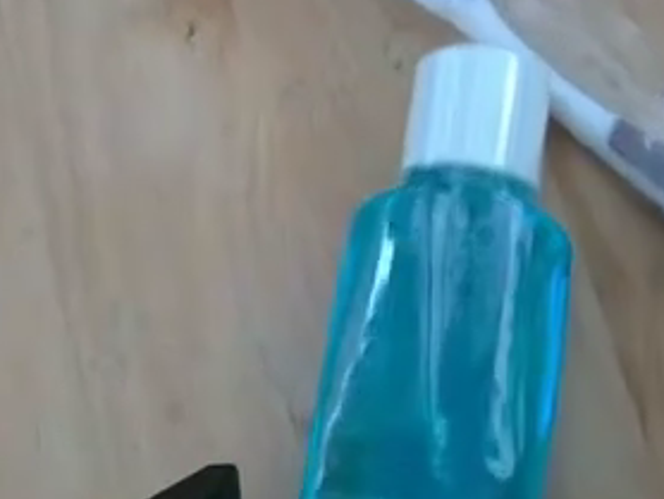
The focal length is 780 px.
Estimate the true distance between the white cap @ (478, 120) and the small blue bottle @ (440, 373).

Roughly 4.2 cm.

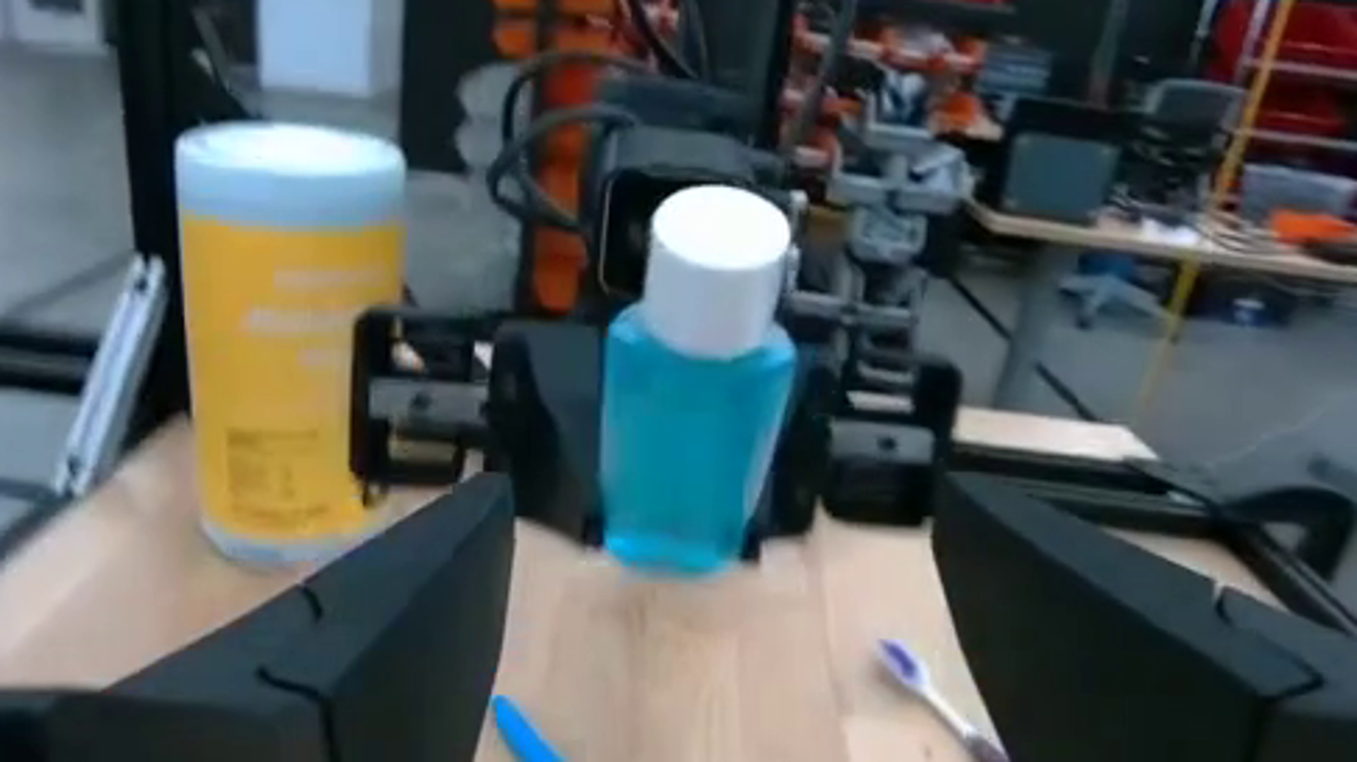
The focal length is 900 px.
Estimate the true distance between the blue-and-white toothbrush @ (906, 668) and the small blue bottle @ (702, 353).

Roughly 35.4 cm.

